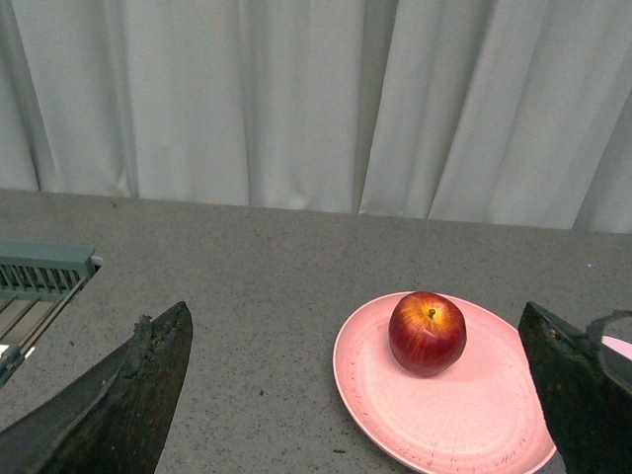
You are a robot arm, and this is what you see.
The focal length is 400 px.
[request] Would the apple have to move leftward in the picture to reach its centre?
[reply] yes
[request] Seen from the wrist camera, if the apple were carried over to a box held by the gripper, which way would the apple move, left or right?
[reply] left
